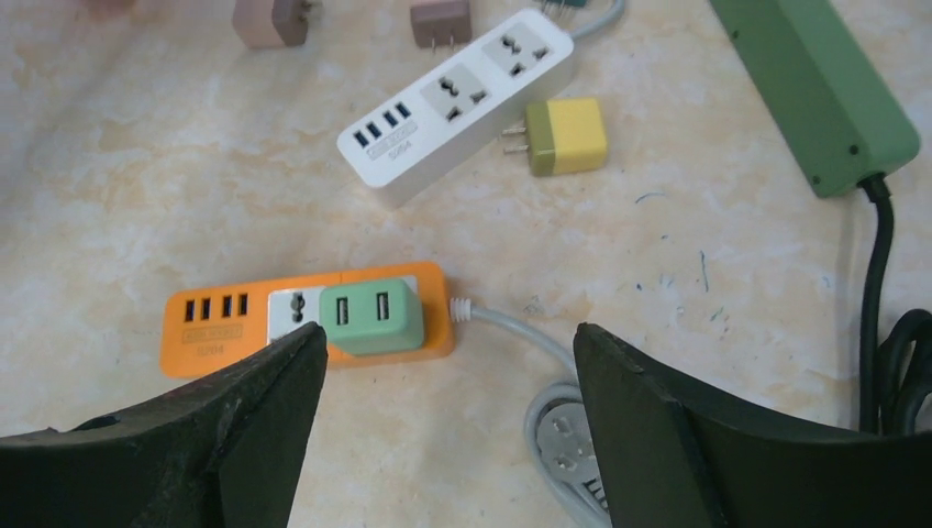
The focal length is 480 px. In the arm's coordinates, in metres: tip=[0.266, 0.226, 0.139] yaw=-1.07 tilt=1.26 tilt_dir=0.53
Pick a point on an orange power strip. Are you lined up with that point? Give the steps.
Orange power strip: at (210, 326)
Where the gripper would land, going straight down: (479, 389)
Gap right in the image ≈ -0.145 m
Gap up in the image ≈ 0.031 m
Image right, in the arm's axes = (cos(yaw), sin(yaw)) = (cos(-1.07), sin(-1.07)) = (0.480, -0.877)
Image up, in the arm's axes = (-sin(yaw), cos(yaw)) = (0.877, 0.480)
Move = gap right * image right + gap up * image up = -0.145 * (0.480, -0.877) + 0.031 * (0.877, 0.480) = (-0.042, 0.142) m
Goal = tip + move = (0.266, 0.226) + (-0.042, 0.142) = (0.224, 0.368) m
Distance to move = sqrt((-0.042)^2 + 0.142^2) = 0.148 m
Lined up (within 0.02 m)? 0.148 >= 0.02, so no
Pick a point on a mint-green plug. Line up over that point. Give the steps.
Mint-green plug: at (375, 317)
Where the gripper would land, going straight down: (479, 389)
Gap right in the image ≈ -0.040 m
Gap up in the image ≈ 0.021 m
Image right, in the arm's axes = (cos(yaw), sin(yaw)) = (cos(-1.07), sin(-1.07)) = (0.480, -0.877)
Image up, in the arm's axes = (-sin(yaw), cos(yaw)) = (0.877, 0.480)
Move = gap right * image right + gap up * image up = -0.040 * (0.480, -0.877) + 0.021 * (0.877, 0.480) = (-0.001, 0.045) m
Goal = tip + move = (0.266, 0.226) + (-0.001, 0.045) = (0.265, 0.271) m
Distance to move = sqrt((-0.001)^2 + 0.045^2) = 0.045 m
Lined up to begin with (within 0.02 m)? 0.045 >= 0.02, so no
